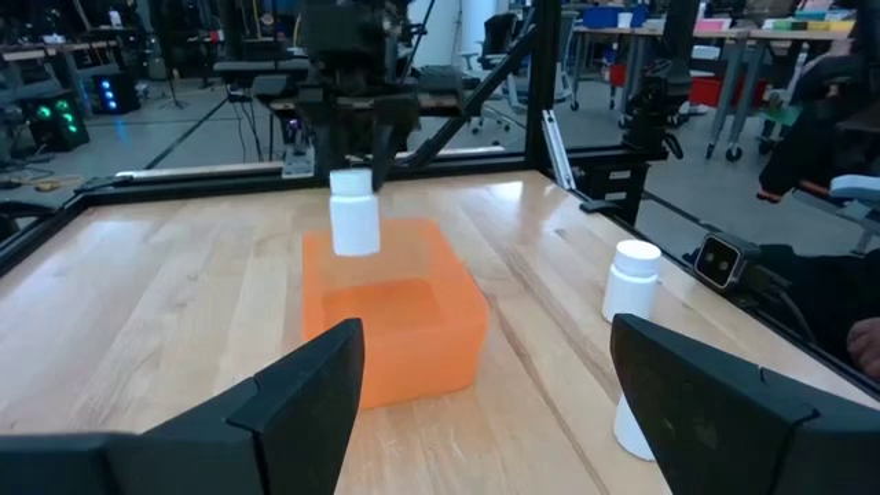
Imagine a barrier running down the right edge of the frame. Which would be nearer to it sideways, the bottle at (352,198) or the cap at (637,259)?
(A) the cap
(B) the bottle
A
Filling the blank in 'the bottle at (352,198) is to the ___ of the cap at (637,259)', which word makes it true, left or right?
(A) left
(B) right
A
